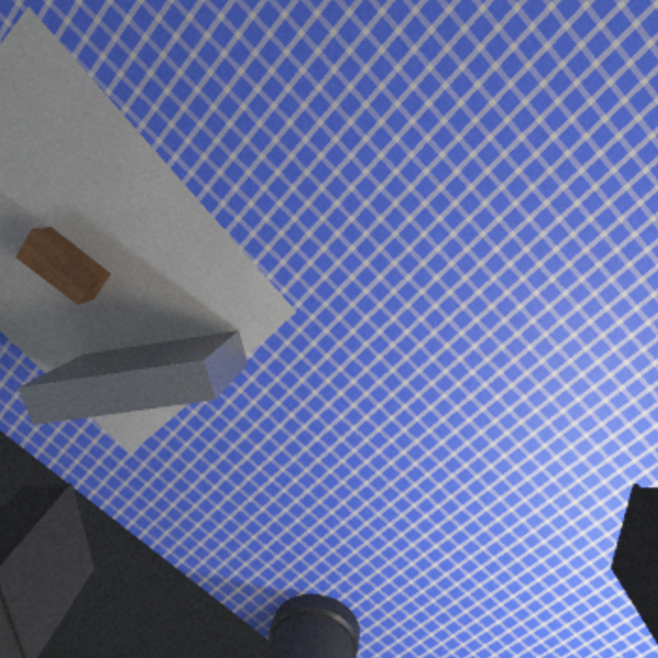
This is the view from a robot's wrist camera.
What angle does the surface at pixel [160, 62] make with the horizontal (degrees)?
0°
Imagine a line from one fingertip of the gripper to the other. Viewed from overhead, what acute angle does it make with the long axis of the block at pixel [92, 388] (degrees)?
11°
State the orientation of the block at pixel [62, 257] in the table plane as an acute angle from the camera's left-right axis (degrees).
39°
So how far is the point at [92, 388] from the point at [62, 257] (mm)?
107 millimeters
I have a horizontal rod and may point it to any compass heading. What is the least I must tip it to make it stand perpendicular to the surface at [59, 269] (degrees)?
90°
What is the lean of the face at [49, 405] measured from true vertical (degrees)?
90°
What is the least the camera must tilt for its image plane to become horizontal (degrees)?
17°
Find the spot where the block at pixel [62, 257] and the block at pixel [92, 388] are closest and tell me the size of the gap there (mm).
44 millimeters
